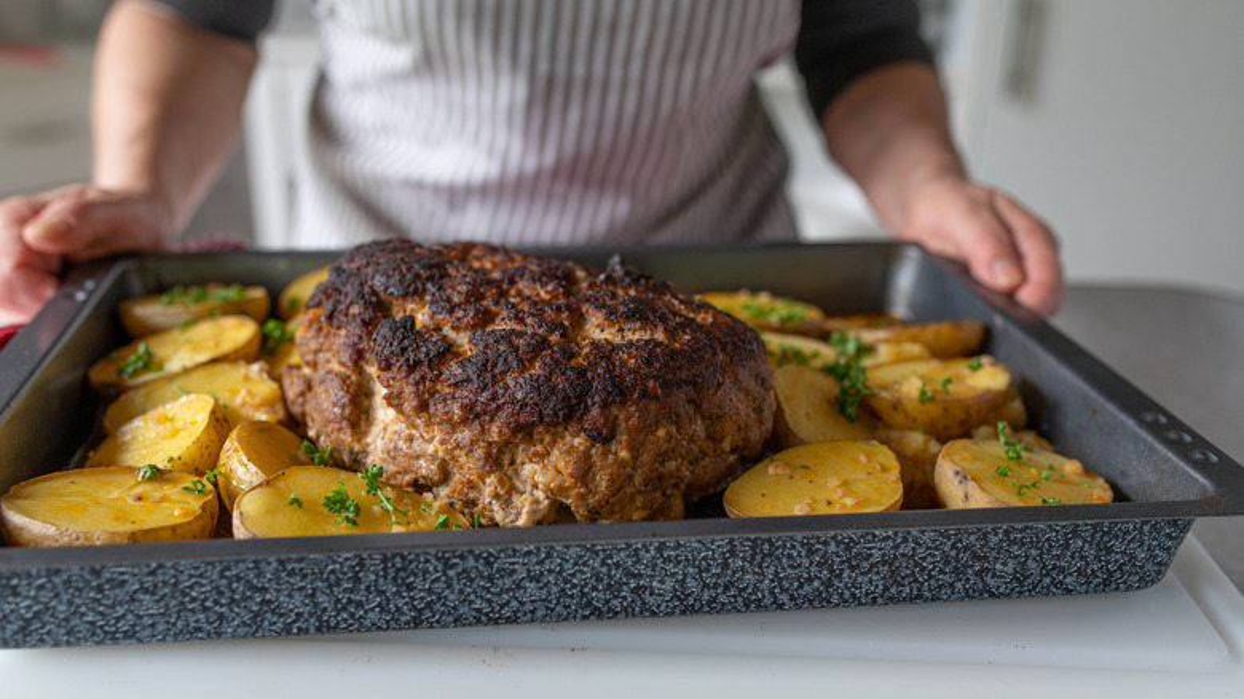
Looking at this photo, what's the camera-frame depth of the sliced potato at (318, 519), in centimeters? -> 47.9 centimeters
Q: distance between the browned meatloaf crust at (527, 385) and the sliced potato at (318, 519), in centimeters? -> 8.1 centimeters
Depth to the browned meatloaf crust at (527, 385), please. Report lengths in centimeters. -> 49.2 centimeters
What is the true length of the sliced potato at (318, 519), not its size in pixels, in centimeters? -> 7.7 centimeters
